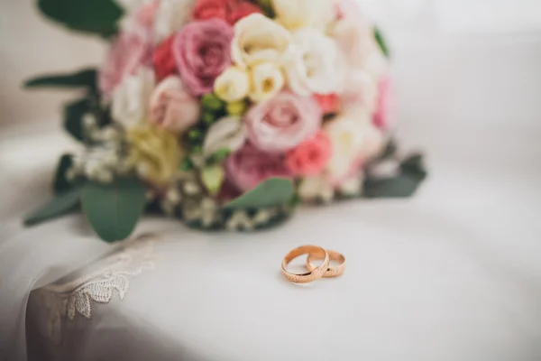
[request] How wide should I open the fingers to get around the cream rose seen at (352, 143), in inches?
[reply] 2.0 inches
[request] Check the length of the pair of gold rings seen at (311, 267). Answer in inches.
[reply] 1.2 inches
[request] How far does the cream rose seen at (352, 143) sit from the pair of gold rings seen at (311, 267), in inches?
[reply] 3.6 inches
